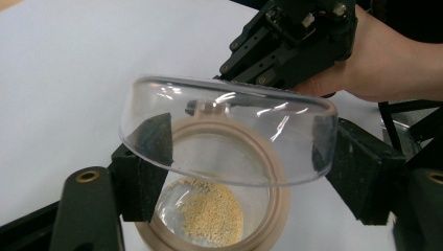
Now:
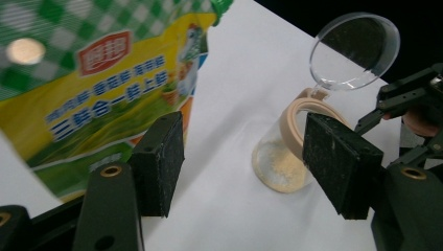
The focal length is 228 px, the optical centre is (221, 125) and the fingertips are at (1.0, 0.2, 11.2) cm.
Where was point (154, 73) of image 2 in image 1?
out of view
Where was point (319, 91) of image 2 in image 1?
[207, 103]
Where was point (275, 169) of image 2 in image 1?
[188, 234]
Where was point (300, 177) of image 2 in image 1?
[234, 234]
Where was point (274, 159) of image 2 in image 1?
[186, 215]
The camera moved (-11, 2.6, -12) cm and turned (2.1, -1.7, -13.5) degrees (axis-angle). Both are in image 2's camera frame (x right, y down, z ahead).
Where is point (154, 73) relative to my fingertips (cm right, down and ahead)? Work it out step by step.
Same point in image 1: out of view, so can't triangulate
Depth by eye ≈ 12.4 cm
Right of the camera = (x − centre x) × depth / focal length = (154 − 221) × 12.4 / 228 = -3.6 cm
Down from the camera = (y − centre y) × depth / focal length = (73 − 125) × 12.4 / 228 = -2.8 cm
Offset = (right, down, depth) − fingertips = (-3.6, -2.8, 12.4) − (1.0, 0.2, 11.2) = (-4.6, -3.0, 1.2) cm
Would the fingertips close on that exact spot? no
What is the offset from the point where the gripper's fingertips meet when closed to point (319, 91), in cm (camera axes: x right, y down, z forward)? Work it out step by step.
Same point in image 1: (207, 103)
Lens distortion: small
Corrected for the turn = (207, 103) rotated by (-2.1, 1.7, 13.5) degrees = (218, 109)
Parallax in x = 218 − 319 = -101 px
Pixels from centre = 218 − 221 = -3 px
Depth = (focal length × move right − pixels from centre × move ahead) / parallax = (228 × (-11) − (-3) × (-12)) / (-101) = (-2508 − 36) / (-101) = -2544 / (-101) = 25.2 cm
Right of the camera = (x − centre x) × depth / focal length = (319 − 221) × 25.2 / 228 = 10.8 cm
Down from the camera = (y − centre y) × depth / focal length = (91 − 125) × 25.2 / 228 = -3.8 cm
Offset = (right, down, depth) − fingertips = (10.8, -3.8, 25.2) − (1.0, 0.2, 11.2) = (9.8, -4.0, 14.0) cm
Would the fingertips close on that exact spot? no
